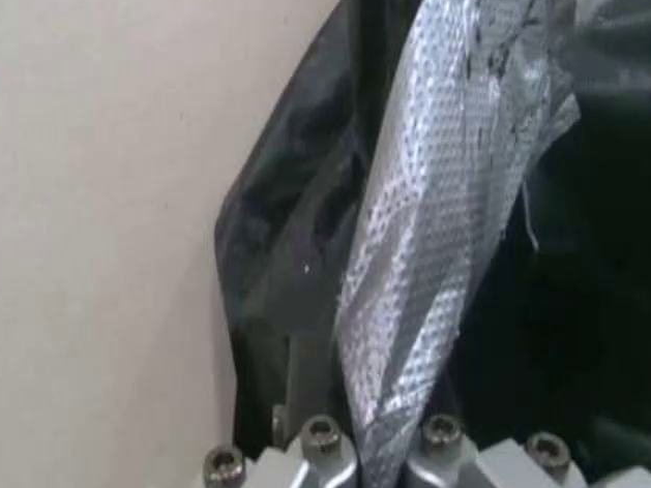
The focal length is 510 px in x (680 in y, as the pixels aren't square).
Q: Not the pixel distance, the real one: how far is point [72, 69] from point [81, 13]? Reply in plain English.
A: My estimate is 1.6 centimetres.
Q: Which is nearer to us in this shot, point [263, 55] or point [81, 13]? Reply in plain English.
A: Point [81, 13] is in front.
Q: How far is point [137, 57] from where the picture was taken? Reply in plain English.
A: The depth is 20.2 centimetres.
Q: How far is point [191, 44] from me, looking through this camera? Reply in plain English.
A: I'd say 20.9 centimetres.
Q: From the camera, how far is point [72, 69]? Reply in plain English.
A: Estimated at 19.5 centimetres.
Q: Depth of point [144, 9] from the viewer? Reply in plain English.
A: 19.9 centimetres.
